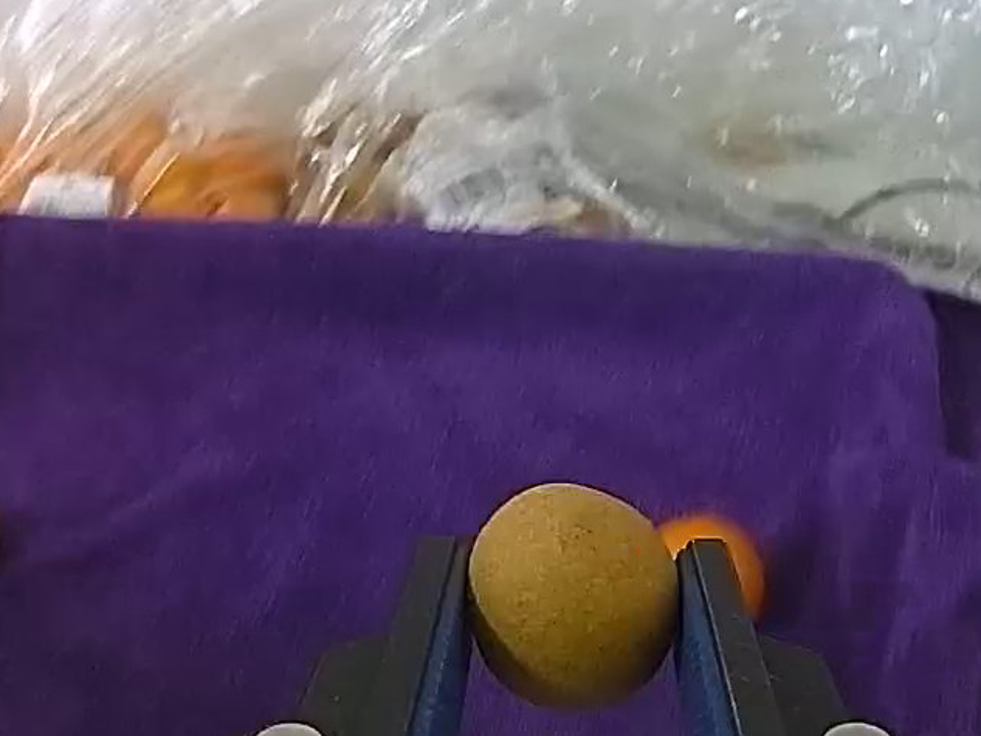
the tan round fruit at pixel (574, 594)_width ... 23 millimeters
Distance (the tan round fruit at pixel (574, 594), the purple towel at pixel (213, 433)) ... 205 millimeters
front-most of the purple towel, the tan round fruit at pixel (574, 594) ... the tan round fruit
